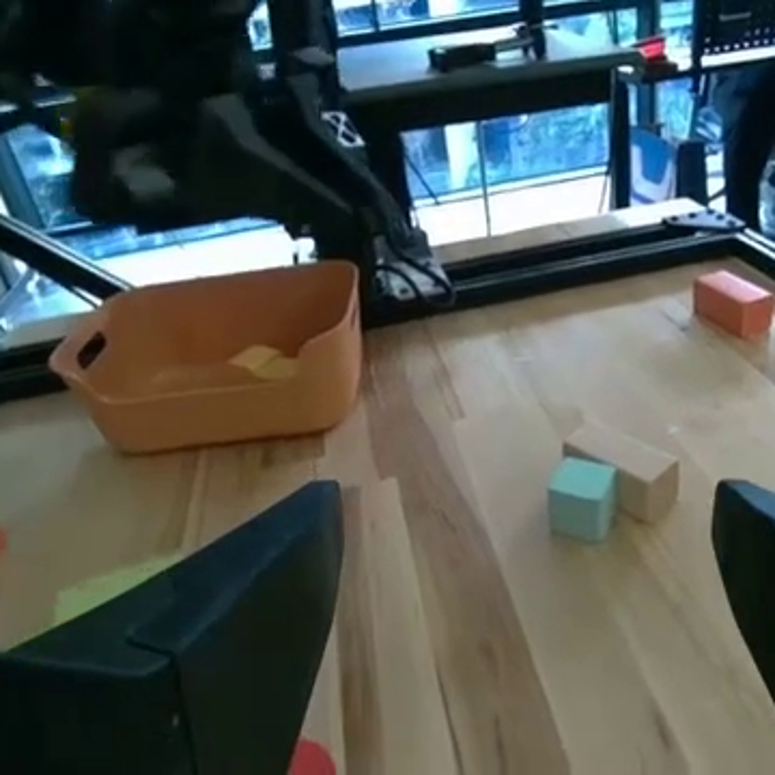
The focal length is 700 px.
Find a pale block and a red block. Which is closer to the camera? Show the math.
Pale block: at (651, 470), depth ≈ 37.3 cm
Red block: at (730, 300), depth ≈ 54.0 cm
Compare the depths: 37.3 < 54.0
Answer: pale block
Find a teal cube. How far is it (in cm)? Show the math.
Pixel: (582, 481)
Edge pixels: (582, 461), (582, 539)
Apparent size = 539 − 461 = 78 px
Physical size ≈ 4.1 cm
Depth = focal length × physical size / apparent size = 700 × 4.1 / 78 = 36.8 cm
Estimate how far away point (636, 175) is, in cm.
270.6
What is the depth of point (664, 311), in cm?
59.3
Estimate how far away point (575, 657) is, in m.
0.315
